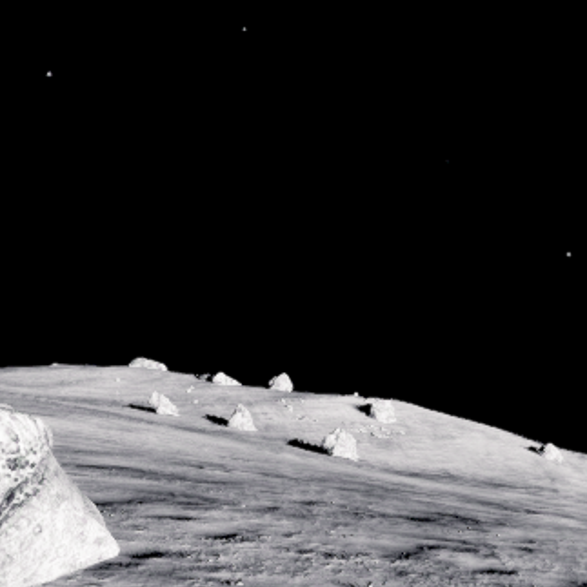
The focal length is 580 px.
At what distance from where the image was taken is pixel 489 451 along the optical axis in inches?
2611

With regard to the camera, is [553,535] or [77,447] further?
[77,447]

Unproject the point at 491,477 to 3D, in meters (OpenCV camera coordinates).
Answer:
(18.46, 17.52, 50.16)

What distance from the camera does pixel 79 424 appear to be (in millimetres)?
23501

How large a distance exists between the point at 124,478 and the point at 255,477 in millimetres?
4053

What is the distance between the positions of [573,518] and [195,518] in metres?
17.5

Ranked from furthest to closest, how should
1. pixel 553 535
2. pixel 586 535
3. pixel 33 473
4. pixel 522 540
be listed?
pixel 586 535 > pixel 553 535 > pixel 522 540 > pixel 33 473

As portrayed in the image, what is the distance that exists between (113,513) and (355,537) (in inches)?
120

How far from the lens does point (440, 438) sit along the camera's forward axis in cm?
6728

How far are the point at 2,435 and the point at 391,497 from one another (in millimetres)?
12700

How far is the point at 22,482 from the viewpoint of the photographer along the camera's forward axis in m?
3.46

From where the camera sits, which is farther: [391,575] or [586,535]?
[586,535]

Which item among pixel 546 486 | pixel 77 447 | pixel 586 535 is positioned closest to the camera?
pixel 586 535

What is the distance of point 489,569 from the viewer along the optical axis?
252 inches

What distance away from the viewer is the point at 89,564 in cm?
401

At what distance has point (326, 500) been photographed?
11.4 metres

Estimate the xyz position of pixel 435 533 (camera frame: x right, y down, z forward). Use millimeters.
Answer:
(2307, 3982, 8823)

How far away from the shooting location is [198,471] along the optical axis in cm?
1342

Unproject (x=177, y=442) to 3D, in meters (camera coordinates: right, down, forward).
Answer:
(-4.31, 6.08, 23.37)

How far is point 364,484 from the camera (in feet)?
57.3

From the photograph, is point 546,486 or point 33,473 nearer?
point 33,473

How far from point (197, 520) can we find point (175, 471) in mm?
5519

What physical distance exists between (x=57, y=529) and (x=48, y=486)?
28 cm
